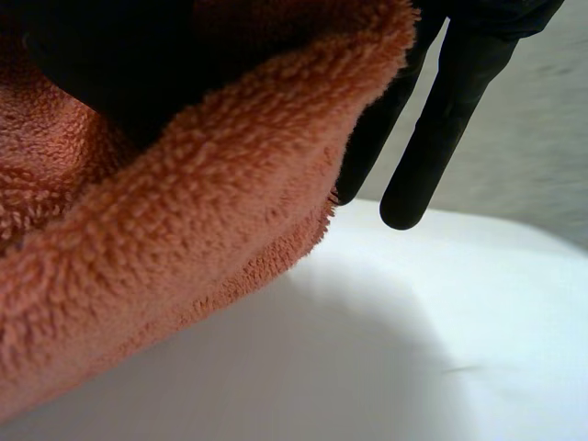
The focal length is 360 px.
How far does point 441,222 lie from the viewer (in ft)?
1.489

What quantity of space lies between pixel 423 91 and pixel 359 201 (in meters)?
0.172

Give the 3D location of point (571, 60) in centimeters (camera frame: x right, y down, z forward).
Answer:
(36.9, -20.7, 47.2)

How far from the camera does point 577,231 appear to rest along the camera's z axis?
1.740ft

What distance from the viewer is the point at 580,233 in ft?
1.742

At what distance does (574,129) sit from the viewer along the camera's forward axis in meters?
0.494

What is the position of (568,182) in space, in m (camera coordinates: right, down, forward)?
(0.397, -0.050, 0.513)

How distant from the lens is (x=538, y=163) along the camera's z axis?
509 mm

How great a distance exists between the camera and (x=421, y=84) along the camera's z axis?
0.489m

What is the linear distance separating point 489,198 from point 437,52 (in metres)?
0.220

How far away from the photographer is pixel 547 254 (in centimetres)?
37.5

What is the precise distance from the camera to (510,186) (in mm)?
520

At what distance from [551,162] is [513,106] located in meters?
0.100
